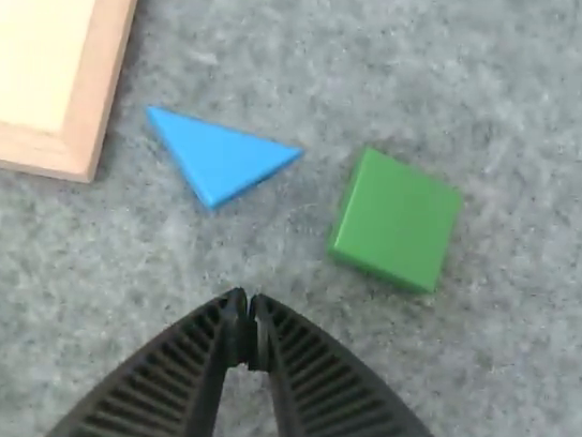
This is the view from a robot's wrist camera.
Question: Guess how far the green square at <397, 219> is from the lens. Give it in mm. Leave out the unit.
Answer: 152

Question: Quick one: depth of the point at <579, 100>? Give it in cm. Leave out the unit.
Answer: 19.2

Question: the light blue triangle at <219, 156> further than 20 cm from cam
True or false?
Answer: false

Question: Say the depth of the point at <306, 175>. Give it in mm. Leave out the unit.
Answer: 159

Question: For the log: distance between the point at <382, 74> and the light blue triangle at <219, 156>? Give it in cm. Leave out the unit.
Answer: 6.9

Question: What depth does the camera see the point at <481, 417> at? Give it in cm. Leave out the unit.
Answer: 15.6

